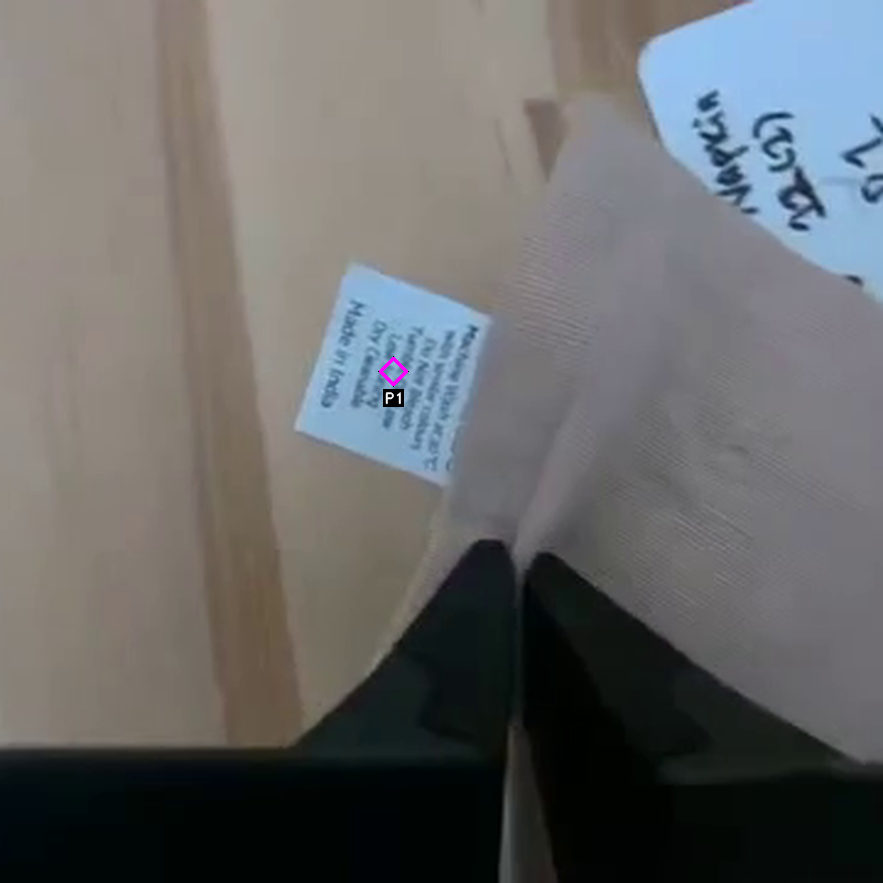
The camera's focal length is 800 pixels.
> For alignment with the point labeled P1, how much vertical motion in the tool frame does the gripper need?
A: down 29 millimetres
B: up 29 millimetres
B
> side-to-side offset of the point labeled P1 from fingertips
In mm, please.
left 17 millimetres
